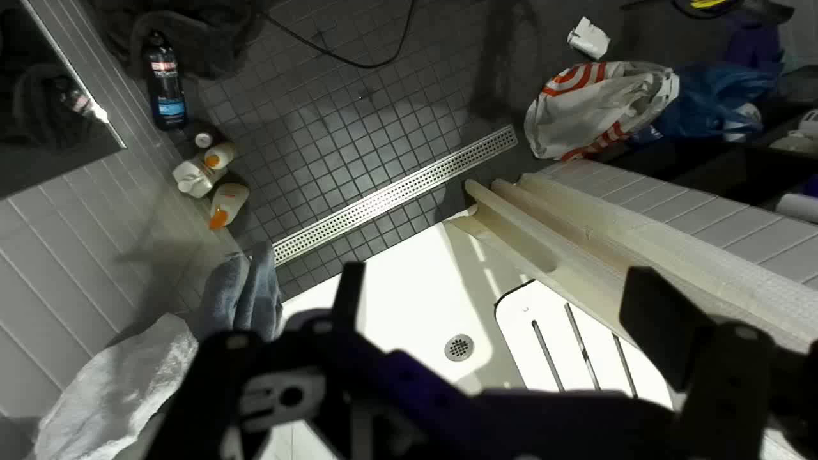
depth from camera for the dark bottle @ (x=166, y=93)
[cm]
about 109.7 cm
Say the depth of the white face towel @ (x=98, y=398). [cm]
about 49.4 cm
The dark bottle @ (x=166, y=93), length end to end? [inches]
about 9.2 in
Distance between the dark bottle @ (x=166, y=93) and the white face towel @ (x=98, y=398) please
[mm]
about 819 mm
